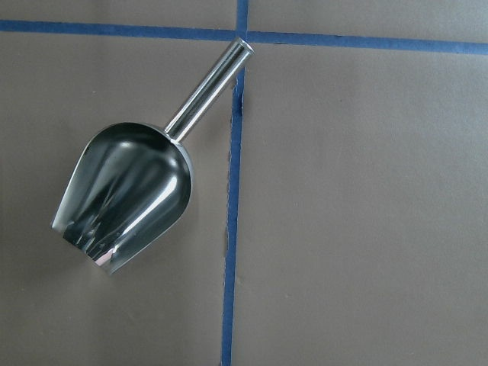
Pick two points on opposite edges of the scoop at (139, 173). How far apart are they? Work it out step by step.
Real span: about 23.3 cm
Edge pixels: (80, 249), (244, 40)
Span in the image = sqrt((244 - 80)^2 + (249 - 40)^2) = 266 px
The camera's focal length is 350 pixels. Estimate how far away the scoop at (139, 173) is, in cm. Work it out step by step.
Depth = focal length * real span / span in the image = 350 * 23.3 / 266 = 30.7 cm
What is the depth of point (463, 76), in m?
0.326
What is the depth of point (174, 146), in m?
0.286
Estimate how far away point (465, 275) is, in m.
0.345
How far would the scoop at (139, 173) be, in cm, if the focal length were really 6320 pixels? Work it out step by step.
Depth = focal length * real span / span in the image = 6320 * 23.3 / 266 = 553.6 cm
